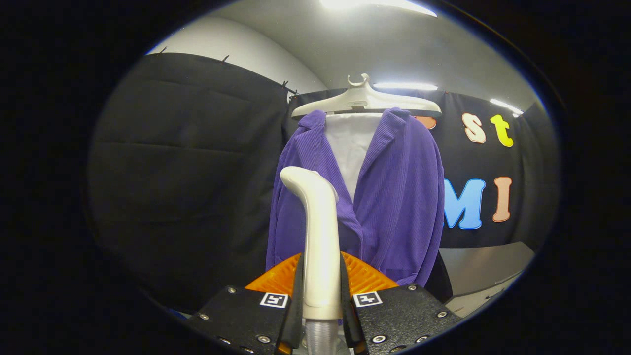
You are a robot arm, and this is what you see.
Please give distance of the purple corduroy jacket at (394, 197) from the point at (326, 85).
357.3 centimetres
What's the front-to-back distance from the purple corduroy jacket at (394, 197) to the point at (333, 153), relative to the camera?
7.1 centimetres
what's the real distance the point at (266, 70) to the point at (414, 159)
207.9 centimetres
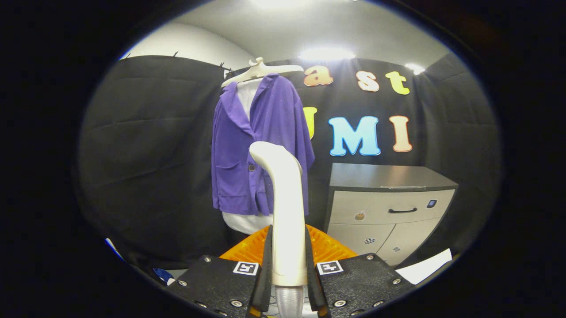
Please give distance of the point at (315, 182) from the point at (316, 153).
23.3 centimetres
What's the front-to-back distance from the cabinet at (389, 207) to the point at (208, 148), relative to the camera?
68.6 centimetres
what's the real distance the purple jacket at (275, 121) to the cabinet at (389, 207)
48.0 centimetres
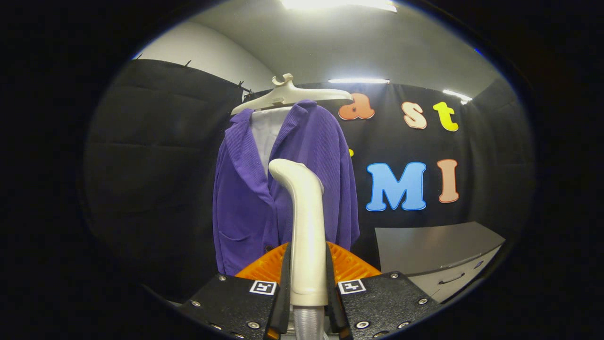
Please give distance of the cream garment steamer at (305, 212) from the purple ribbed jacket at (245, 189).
25.1 centimetres
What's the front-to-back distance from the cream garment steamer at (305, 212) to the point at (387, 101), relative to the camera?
69.7 centimetres
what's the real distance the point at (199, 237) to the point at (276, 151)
86.4 centimetres
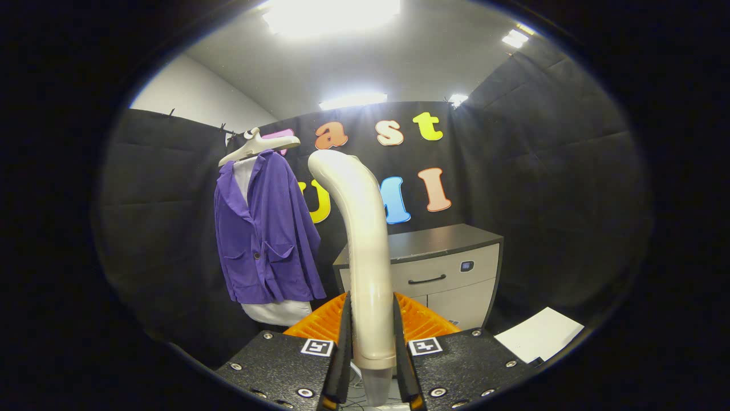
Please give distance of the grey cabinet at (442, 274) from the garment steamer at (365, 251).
43.0 centimetres
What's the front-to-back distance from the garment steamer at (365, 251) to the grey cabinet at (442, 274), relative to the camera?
34.2 centimetres
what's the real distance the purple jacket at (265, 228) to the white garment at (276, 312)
31.9 centimetres
